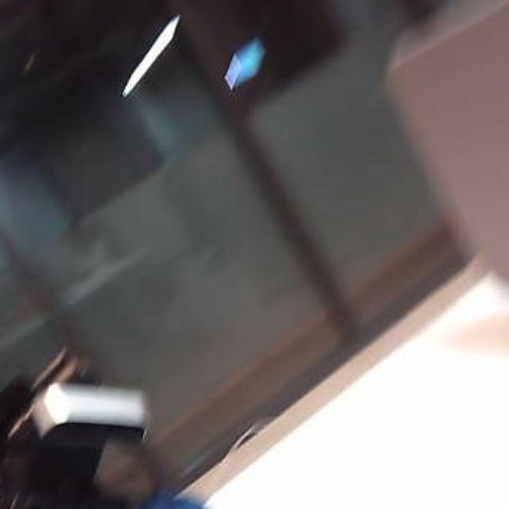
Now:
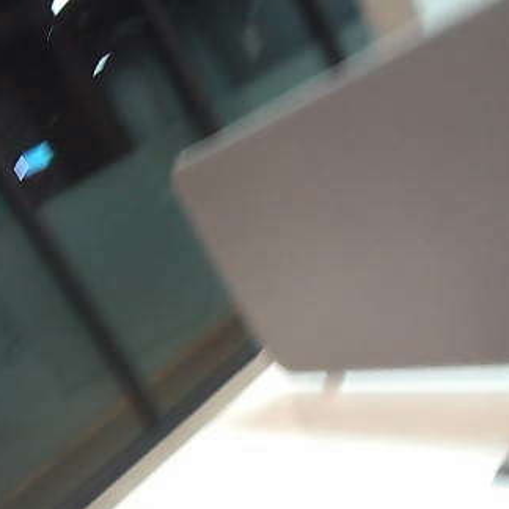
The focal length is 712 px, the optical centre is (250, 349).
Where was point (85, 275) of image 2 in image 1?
[291, 184]
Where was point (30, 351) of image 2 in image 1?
[237, 258]
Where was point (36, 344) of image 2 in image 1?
[243, 252]
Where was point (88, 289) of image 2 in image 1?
[293, 198]
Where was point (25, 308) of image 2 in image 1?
[233, 217]
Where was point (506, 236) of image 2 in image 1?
out of view
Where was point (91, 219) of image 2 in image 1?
[299, 125]
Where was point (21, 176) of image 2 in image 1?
[232, 83]
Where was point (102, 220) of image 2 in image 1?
[310, 126]
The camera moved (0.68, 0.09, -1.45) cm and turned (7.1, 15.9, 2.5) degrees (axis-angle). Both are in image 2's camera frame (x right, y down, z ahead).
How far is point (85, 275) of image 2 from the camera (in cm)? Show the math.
Same point in image 1: (291, 184)
Lens distortion: small
Corrected for the turn = (291, 184) rotated by (-7.1, -15.9, -2.5) degrees = (86, 275)
Disparity in x = 86 - 85 = 1 px, too small to triangulate
Depth by eye ≈ 318.6 cm
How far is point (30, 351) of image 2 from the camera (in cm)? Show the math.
Same point in image 1: (237, 258)
Lens distortion: small
Corrected for the turn = (237, 258) rotated by (-7.1, -15.9, -2.5) degrees = (32, 350)
Disparity in x = 32 - 30 = 2 px, too small to triangulate
Depth by eye ≈ 303.3 cm
